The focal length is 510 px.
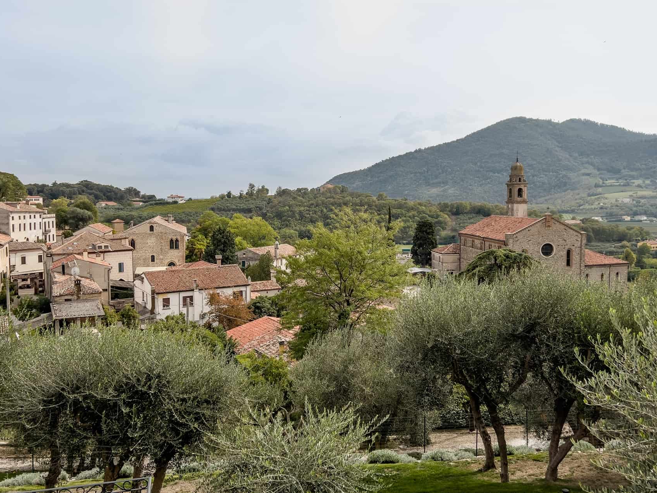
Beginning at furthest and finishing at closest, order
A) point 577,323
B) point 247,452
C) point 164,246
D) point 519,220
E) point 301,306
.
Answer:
point 164,246
point 519,220
point 301,306
point 577,323
point 247,452

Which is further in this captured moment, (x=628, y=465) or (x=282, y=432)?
(x=282, y=432)

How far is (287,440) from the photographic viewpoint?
31.4 feet

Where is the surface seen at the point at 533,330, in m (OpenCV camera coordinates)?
(5.08, 2.09, 12.77)

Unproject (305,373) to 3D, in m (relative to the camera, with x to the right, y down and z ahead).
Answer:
(-0.82, 4.59, 18.31)

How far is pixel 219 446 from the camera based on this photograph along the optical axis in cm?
1033

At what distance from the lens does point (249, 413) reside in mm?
12505

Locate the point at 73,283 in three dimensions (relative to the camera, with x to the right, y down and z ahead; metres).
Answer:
(-20.00, 2.94, 39.19)

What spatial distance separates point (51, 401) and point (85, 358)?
1.08m

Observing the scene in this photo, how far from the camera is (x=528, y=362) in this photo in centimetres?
1270

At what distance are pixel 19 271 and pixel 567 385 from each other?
175ft

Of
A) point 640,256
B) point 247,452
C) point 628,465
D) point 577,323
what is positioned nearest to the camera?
point 628,465

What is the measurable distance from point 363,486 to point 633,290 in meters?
7.92

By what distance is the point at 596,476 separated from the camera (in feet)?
43.9

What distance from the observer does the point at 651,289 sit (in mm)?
12372

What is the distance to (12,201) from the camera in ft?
253

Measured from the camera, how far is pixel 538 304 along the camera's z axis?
1258 centimetres

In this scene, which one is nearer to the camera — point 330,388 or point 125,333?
point 125,333

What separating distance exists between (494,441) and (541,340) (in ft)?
26.4

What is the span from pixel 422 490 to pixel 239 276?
33.3m

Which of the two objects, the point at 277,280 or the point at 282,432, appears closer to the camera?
the point at 282,432

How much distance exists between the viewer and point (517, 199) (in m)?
57.7

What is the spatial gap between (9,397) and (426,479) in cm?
1063
